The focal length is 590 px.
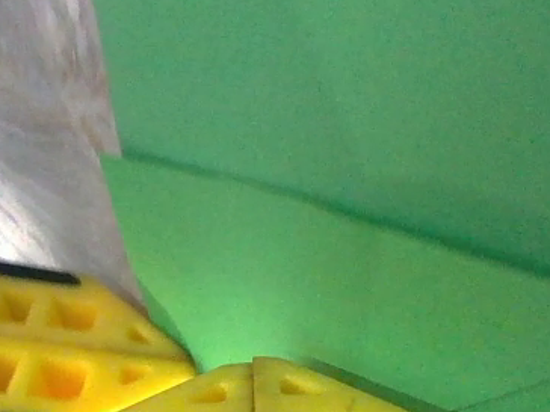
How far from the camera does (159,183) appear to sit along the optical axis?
0.117 m

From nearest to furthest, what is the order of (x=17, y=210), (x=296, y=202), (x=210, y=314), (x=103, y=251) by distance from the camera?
(x=296, y=202) < (x=210, y=314) < (x=103, y=251) < (x=17, y=210)

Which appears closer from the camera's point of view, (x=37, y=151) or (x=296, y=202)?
(x=296, y=202)

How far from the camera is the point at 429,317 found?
0.259 ft

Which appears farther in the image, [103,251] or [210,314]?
[103,251]

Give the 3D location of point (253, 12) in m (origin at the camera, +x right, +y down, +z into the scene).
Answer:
(-0.003, -0.028, 0.083)

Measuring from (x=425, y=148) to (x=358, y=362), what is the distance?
0.038 meters

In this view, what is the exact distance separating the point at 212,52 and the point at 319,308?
0.044m

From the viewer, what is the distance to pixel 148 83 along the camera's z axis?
0.109 meters

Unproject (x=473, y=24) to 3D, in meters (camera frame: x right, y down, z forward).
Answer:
(0.021, -0.019, 0.061)

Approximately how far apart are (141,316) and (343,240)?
0.067 m

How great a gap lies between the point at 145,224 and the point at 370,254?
0.060 metres

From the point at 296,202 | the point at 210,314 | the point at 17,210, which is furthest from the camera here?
the point at 17,210

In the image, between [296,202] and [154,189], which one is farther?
[154,189]

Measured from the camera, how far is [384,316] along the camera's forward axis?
0.085 metres

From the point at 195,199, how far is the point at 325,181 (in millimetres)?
34

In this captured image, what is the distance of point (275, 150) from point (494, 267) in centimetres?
3.6

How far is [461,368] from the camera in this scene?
3.07 inches

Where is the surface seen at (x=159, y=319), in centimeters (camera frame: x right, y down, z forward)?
(-2.7, 2.6, 13.7)

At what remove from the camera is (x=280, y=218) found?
94 mm

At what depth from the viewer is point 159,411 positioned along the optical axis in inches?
2.98

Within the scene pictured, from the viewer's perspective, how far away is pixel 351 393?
0.081 metres

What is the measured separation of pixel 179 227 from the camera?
11.7cm
